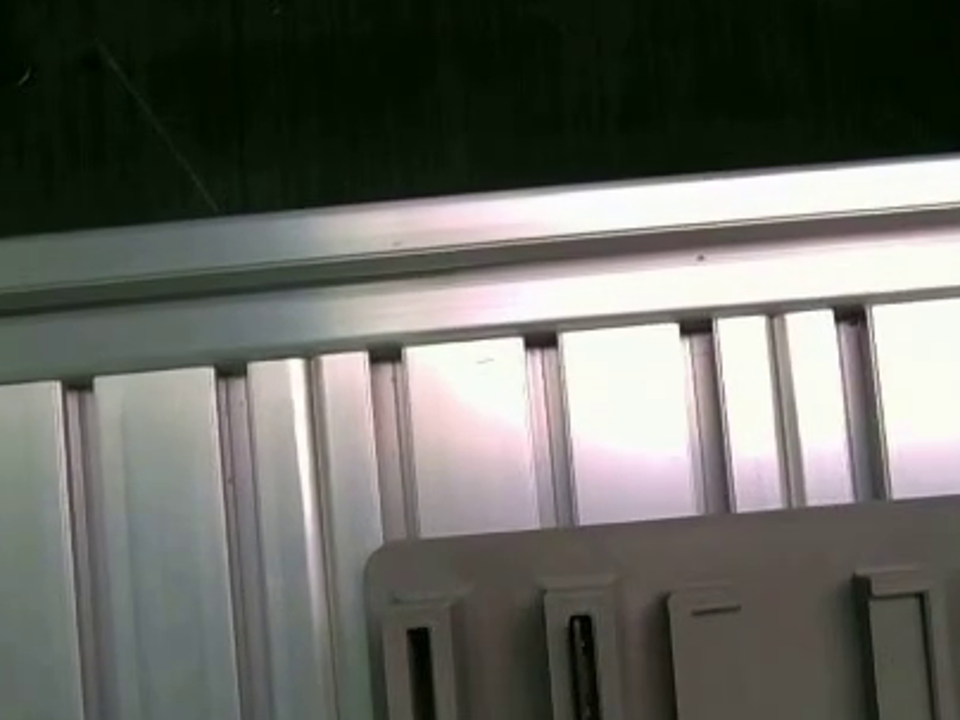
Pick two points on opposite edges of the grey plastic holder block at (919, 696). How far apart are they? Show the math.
Real span: about 1.9 cm
Opposite edges: (868, 701), (950, 693)
Span in the image = sqrt((950 - 868)^2 + (701 - 693)^2) = 82 px
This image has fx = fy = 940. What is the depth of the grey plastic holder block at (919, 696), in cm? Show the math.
Distance = focal length * real span / span in the image = 940 * 1.9 / 82 = 21.8 cm
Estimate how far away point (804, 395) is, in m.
0.238
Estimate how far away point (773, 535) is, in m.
0.230
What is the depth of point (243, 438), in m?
0.237
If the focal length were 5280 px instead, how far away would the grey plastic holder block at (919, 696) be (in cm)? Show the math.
Distance = focal length * real span / span in the image = 5280 * 1.9 / 82 = 122.3 cm
